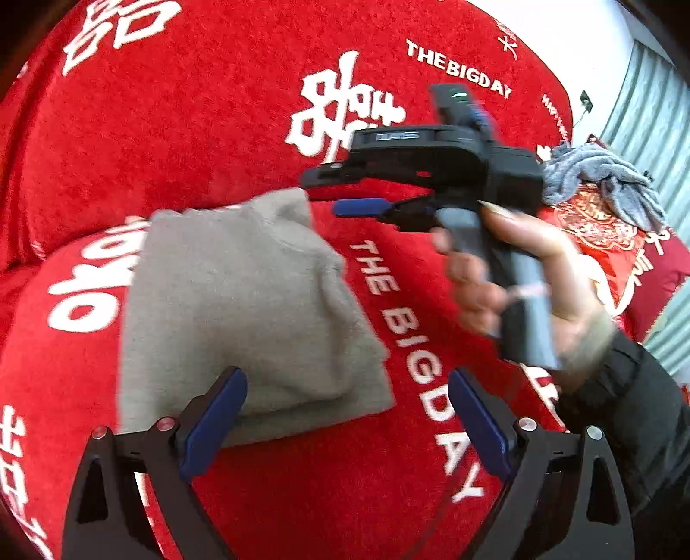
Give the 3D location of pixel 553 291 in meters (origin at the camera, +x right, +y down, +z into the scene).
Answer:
(0.128, -0.002, 0.130)

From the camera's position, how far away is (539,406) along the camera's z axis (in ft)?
0.783

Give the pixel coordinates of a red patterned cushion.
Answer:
[604, 233]

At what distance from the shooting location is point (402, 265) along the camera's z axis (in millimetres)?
341

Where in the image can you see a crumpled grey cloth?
(604, 177)

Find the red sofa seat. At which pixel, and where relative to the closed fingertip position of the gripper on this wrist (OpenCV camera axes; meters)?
[388, 496], offset (0.031, 0.116, 0.024)

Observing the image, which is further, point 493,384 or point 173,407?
point 493,384

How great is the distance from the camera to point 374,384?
0.190m

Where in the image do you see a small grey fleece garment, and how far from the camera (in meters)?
(242,310), 0.193 meters

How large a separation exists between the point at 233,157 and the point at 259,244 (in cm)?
16.9

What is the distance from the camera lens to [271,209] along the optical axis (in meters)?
0.274

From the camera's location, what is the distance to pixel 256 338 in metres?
0.180

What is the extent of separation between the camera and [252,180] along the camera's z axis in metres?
0.348

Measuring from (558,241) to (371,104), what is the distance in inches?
13.95

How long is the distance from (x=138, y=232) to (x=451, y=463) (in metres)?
0.479

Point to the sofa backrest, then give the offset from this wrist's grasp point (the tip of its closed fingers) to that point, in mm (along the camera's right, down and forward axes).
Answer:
(194, 129), offset (-199, -249, 125)

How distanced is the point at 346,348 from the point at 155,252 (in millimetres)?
218

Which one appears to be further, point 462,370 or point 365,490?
point 365,490

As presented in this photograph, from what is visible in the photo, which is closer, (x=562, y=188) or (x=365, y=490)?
(x=365, y=490)

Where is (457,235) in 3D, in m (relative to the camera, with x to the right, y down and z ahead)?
(0.069, -0.037, 0.154)

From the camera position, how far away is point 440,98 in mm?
151

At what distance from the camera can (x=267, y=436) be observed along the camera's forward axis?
6.28 inches
